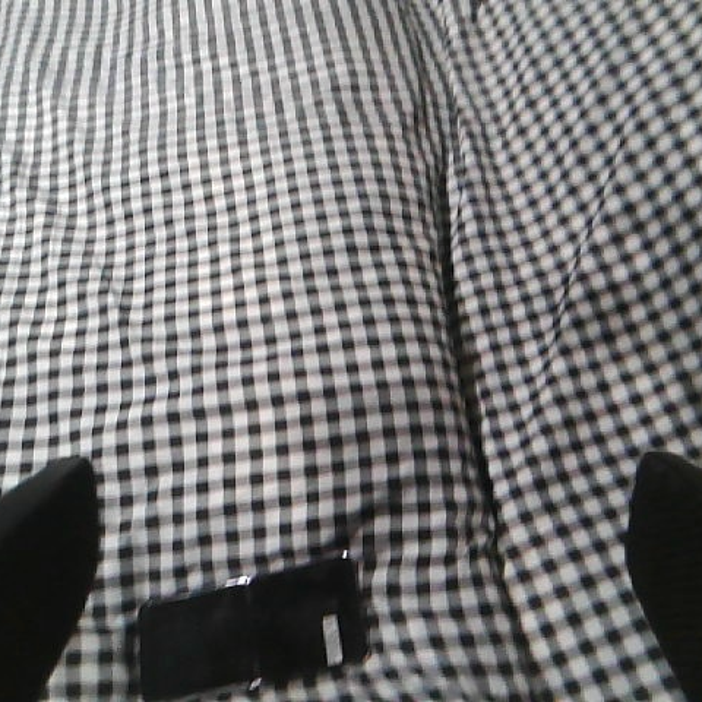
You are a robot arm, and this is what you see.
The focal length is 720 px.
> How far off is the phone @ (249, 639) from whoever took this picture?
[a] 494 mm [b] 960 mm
a
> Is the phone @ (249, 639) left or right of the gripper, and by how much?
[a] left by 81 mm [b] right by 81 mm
a
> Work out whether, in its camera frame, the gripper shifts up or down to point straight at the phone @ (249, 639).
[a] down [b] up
a
